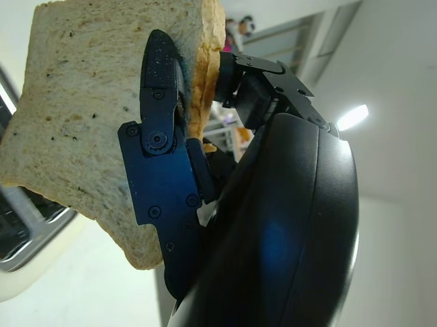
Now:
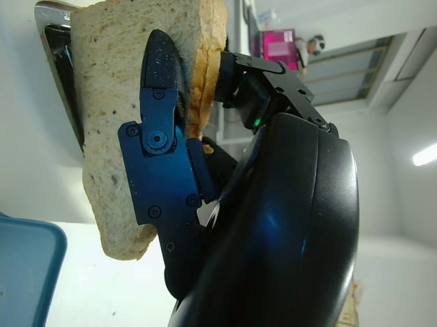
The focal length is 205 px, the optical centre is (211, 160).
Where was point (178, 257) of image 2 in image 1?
on the gripper
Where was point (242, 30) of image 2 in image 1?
hidden
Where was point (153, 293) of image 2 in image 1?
[111, 317]
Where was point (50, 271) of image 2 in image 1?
out of view
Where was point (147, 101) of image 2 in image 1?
on the gripper
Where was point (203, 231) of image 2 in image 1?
on the gripper
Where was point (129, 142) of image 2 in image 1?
on the gripper
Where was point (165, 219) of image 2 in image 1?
on the gripper
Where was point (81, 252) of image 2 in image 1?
[13, 306]
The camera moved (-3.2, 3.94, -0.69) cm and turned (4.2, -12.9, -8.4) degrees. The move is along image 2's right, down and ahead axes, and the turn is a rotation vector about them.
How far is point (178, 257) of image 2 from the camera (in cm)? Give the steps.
Same point in image 1: it moves with the camera, so can't triangulate
Depth by eye ≈ 6.8 cm
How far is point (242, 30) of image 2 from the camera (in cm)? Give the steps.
Same point in image 1: hidden, so can't triangulate
Depth by eye ≈ 115.2 cm
